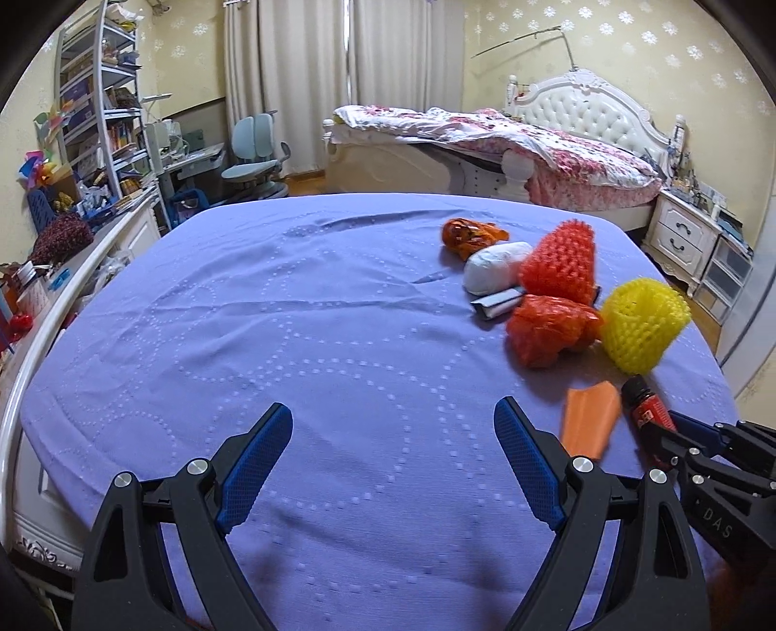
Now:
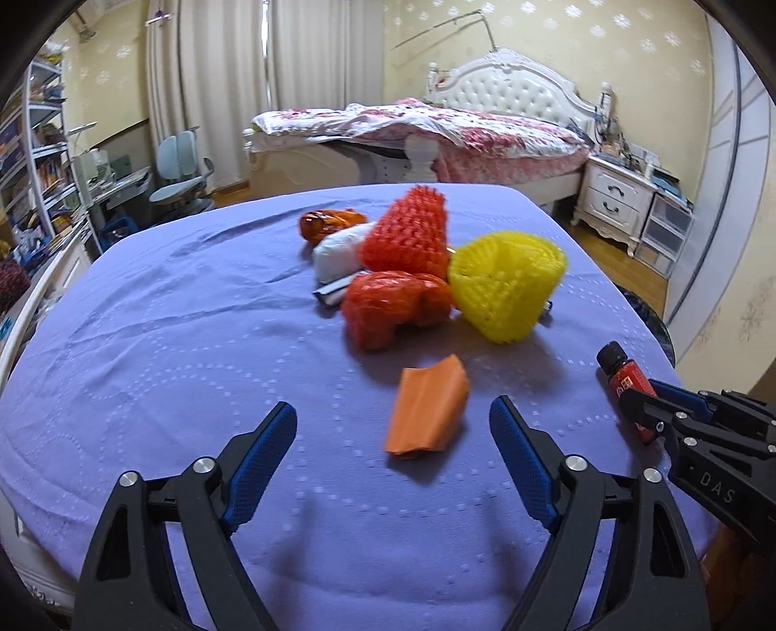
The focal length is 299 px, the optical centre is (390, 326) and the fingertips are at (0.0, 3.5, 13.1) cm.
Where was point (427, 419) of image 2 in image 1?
[591, 437]
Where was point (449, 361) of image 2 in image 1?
[605, 387]
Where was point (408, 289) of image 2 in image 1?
[580, 318]
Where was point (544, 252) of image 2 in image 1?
[674, 302]
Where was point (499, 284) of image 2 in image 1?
[647, 325]
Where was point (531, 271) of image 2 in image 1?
[671, 319]
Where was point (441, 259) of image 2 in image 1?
[593, 293]
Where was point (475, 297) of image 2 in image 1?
[626, 333]
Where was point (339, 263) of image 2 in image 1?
[497, 278]
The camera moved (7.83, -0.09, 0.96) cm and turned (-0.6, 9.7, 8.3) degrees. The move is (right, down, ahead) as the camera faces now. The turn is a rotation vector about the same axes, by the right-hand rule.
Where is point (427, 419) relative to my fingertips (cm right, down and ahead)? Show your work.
In image 1: (591, 437)
Lens distortion: too large to triangulate
Depth ~ 13.4 cm
Right of the camera ~ 1.8 cm
Down from the camera ~ 4.4 cm
From the fingertips = (right, down, depth) - fingertips = (1.8, 4.4, 13.4) - (0.0, 3.5, 13.1) = (1.8, 0.9, 0.3) cm
Between the fingers? yes
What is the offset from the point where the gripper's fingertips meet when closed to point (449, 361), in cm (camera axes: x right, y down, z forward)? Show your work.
In image 1: (605, 387)
Lens distortion: too large to triangulate
Depth ~ 15.5 cm
Right of the camera = (x - centre x) * depth / focal length = (449 - 390) * 15.5 / 299 = 3.1 cm
Down from the camera = (y - centre y) * depth / focal length = (361 - 326) * 15.5 / 299 = 1.8 cm
From the fingertips = (right, down, depth) - fingertips = (3.1, 1.8, 15.5) - (0.0, 3.5, 13.1) = (3.1, -1.7, 2.4) cm
Between the fingers? no
